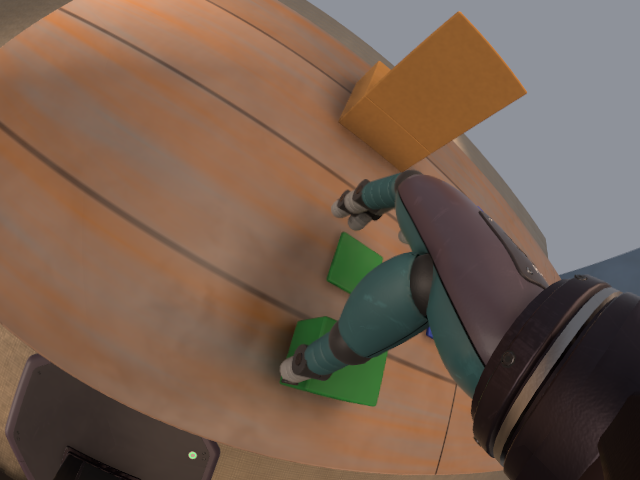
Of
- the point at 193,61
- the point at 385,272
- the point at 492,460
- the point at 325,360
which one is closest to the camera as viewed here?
the point at 385,272

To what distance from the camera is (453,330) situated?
75 millimetres

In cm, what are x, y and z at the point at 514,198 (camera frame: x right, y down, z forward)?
(211.9, -45.2, 281.3)

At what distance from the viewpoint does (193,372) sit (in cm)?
17.0

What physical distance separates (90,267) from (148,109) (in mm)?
134

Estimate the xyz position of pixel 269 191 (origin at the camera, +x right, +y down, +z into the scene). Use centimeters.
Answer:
(-4.1, -4.0, 24.4)

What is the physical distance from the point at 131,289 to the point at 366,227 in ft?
0.694

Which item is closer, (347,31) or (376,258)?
(376,258)

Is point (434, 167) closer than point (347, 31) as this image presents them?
Yes

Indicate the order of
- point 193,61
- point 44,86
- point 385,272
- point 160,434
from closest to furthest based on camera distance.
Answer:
point 385,272 → point 44,86 → point 193,61 → point 160,434

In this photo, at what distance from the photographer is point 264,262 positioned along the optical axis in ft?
0.730

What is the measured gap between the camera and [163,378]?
158mm

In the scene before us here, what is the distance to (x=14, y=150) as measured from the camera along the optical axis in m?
0.134

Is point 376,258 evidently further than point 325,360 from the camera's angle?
Yes

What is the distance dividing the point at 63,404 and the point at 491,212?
946 millimetres

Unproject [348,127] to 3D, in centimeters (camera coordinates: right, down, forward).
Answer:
(3.2, -12.5, 32.0)

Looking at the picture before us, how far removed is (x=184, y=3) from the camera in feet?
0.846

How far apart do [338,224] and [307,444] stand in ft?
0.616

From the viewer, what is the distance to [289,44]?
0.326 m

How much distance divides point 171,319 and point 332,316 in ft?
0.408

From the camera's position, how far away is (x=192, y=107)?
22.8 cm

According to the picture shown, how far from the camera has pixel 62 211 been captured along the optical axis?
15.0cm

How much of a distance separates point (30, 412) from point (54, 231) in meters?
0.628
